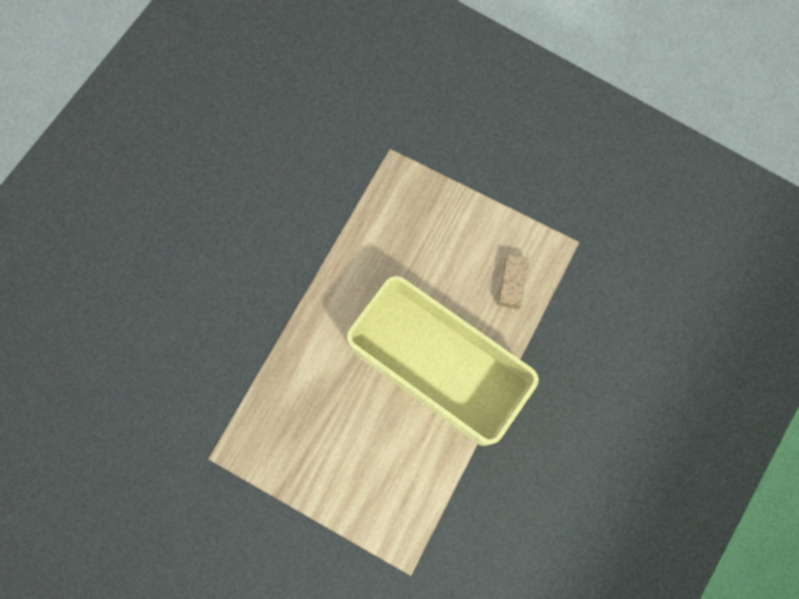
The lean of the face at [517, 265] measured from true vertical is 90°.
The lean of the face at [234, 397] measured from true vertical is 89°.
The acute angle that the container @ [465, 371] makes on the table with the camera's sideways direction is 36°.
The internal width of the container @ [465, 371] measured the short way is 8 centimeters.
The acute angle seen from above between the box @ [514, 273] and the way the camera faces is 15°.
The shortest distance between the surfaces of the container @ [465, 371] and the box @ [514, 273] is 5 centimeters.
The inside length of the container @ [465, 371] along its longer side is 17 centimeters.
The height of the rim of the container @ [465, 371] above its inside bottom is 5 centimeters.
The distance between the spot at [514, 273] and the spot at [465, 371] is 11 centimeters.
